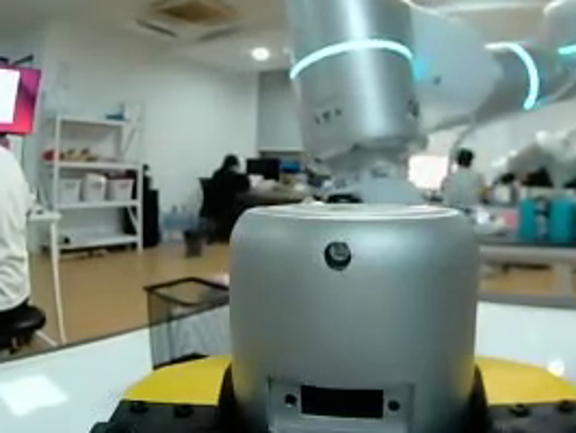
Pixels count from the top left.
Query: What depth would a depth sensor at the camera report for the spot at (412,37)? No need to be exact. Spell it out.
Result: Thirty-six centimetres.
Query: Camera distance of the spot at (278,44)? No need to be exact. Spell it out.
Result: Five hundred twenty centimetres.
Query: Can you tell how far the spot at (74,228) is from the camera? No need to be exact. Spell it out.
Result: Four hundred seventy-one centimetres.
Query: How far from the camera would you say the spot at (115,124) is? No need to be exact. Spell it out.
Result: Four hundred ninety-six centimetres.
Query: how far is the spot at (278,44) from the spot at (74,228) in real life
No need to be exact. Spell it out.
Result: Three hundred seventeen centimetres.
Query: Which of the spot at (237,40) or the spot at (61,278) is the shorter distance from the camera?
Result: The spot at (61,278).
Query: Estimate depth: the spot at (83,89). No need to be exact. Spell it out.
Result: Four hundred seventy-five centimetres.
